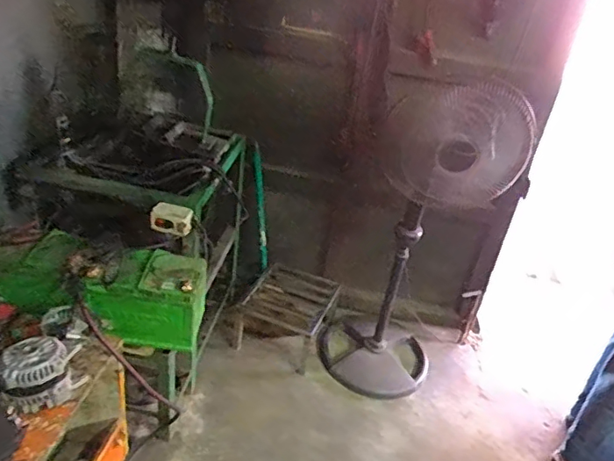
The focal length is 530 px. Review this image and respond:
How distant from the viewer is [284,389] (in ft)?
6.732

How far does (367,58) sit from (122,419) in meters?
1.389

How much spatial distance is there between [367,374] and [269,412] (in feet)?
1.325

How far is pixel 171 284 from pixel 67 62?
0.594 metres

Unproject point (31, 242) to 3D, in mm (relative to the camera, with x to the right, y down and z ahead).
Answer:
(-805, 36, 1539)

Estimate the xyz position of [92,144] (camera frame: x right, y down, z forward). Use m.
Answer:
(-0.630, -0.253, 1.545)

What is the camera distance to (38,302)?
1418 millimetres

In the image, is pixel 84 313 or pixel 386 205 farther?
pixel 386 205

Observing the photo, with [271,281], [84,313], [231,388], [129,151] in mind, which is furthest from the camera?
[271,281]

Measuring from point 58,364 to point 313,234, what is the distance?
1227 mm

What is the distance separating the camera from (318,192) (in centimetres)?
214.4

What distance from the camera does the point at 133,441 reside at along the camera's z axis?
1.744 meters

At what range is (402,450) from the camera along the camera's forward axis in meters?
1.865

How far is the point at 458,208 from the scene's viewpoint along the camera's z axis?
77.15 inches

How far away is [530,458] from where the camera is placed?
1.914 meters

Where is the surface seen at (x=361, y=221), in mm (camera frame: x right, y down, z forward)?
(221, -36, 2166)

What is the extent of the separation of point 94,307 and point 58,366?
0.926 feet

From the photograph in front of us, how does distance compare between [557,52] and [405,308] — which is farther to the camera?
[405,308]

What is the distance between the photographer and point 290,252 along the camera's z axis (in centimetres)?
221.8

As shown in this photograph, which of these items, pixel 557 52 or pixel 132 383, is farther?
pixel 132 383

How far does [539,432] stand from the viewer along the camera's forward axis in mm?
2028

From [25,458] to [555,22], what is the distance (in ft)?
5.884

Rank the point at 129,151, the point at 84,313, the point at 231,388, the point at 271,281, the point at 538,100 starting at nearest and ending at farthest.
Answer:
the point at 84,313
the point at 129,151
the point at 538,100
the point at 231,388
the point at 271,281
